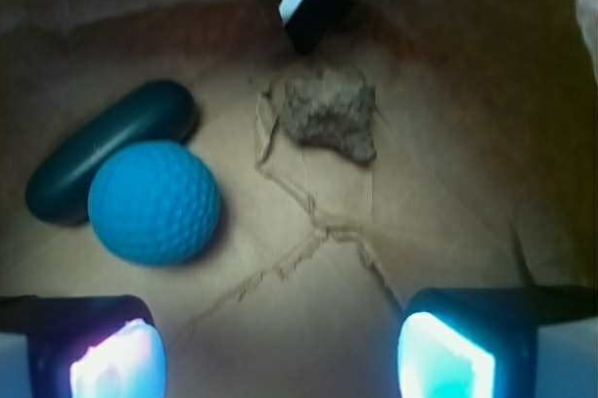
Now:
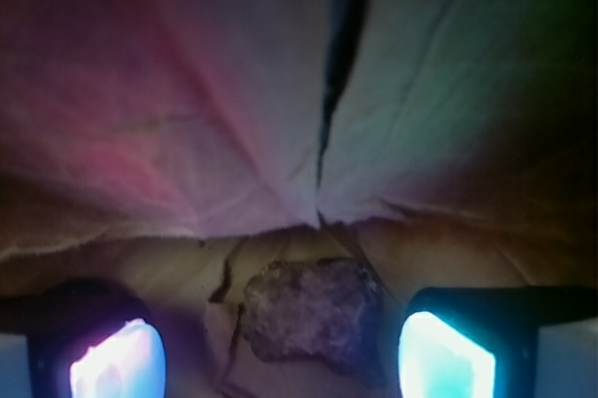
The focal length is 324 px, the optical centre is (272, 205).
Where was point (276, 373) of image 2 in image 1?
[300, 160]
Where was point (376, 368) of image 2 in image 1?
[370, 164]
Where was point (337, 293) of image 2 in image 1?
[346, 81]
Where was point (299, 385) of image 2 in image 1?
[316, 169]
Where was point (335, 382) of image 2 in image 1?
[341, 170]
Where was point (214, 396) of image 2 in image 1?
[257, 171]
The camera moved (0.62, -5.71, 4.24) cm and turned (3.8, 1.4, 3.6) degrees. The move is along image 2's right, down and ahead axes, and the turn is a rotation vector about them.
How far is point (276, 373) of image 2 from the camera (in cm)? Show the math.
Match in image 1: (300, 160)
Lens distortion: small
With the camera's turn undone = (300, 160) rotated by (-3.8, -1.4, -3.6) degrees = (290, 180)
Parallax in y = 180 − 373 = -193 px
Pixels from centre = 180 − 205 = -25 px
Depth = (focal length × move down − pixels from centre × move ahead) ÷ parallax = (324 × (-5.71) − (-25) × 4.24) ÷ (-193) = (-1850.04 − (-106)) ÷ (-193) = -1744.04 ÷ (-193) = 9.0 cm
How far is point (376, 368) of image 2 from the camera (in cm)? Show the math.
Match in image 1: (370, 164)
Lens distortion: small
With the camera's turn undone = (370, 164) rotated by (-3.8, -1.4, -3.6) degrees = (359, 180)
Parallax in y = 180 − 368 = -188 px
Pixels from centre = 180 − 205 = -25 px
Depth = (focal length × move down − pixels from centre × move ahead) ÷ parallax = (324 × (-5.71) − (-25) × 4.24) ÷ (-188) = (-1850.04 − (-106)) ÷ (-188) = -1744.04 ÷ (-188) = 9.3 cm
